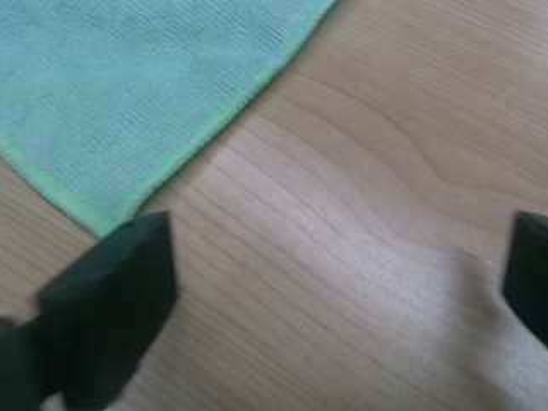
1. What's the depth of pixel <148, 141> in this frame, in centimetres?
The range from the camera to pixel <148, 141> is 13.9 centimetres.
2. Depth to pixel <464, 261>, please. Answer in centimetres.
The range from the camera to pixel <464, 261> is 10.7 centimetres.
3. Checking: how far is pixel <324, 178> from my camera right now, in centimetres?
Along the camera's viewing axis, pixel <324, 178> is 12.4 centimetres out.
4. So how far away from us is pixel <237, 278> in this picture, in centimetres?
Pixel <237, 278> sits 11.6 centimetres from the camera.
